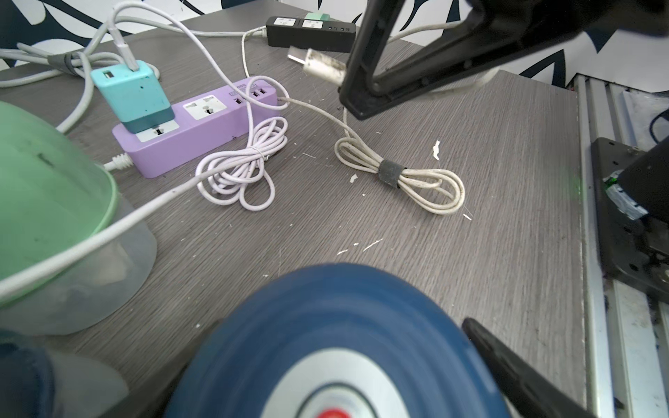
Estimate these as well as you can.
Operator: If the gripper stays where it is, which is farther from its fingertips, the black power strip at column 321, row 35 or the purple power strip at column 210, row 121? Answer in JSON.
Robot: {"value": "black power strip"}
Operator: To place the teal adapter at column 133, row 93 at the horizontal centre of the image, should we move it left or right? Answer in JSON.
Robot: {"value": "right"}
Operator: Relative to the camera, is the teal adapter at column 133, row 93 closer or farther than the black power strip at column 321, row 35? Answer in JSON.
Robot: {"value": "closer"}
